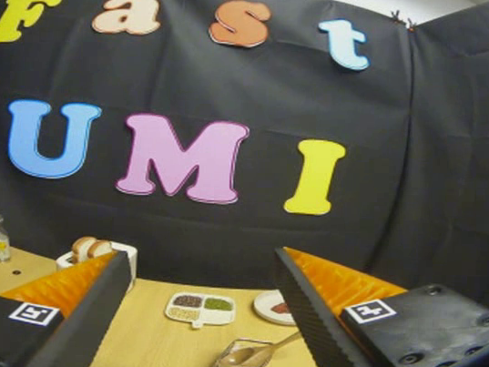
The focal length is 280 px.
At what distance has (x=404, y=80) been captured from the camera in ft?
2.755

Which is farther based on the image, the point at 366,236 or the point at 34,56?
the point at 366,236

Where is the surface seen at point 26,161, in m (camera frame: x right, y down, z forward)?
(-0.690, -0.062, 0.674)

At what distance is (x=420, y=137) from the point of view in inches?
34.08

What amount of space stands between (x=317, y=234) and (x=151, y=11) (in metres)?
0.972

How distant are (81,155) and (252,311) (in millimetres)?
718

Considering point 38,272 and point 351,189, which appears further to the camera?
point 351,189

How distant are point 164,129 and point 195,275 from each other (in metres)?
0.526

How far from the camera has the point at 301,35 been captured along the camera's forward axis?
751 mm

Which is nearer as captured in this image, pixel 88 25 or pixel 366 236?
pixel 88 25

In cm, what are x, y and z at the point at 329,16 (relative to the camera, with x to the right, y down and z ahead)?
(33.1, -64.0, 75.4)

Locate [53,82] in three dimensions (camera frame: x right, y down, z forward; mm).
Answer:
(-584, -349, 642)

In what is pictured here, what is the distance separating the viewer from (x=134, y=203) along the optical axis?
2.509 ft

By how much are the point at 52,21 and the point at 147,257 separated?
38.07 inches

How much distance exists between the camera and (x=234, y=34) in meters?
0.719

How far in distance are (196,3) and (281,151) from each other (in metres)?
0.596

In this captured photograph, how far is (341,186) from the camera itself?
0.860 meters

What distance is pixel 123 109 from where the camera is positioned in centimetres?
70.6

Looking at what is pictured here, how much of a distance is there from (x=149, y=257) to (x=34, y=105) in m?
0.668

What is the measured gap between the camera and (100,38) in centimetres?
64.4

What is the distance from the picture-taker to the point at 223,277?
85.5cm
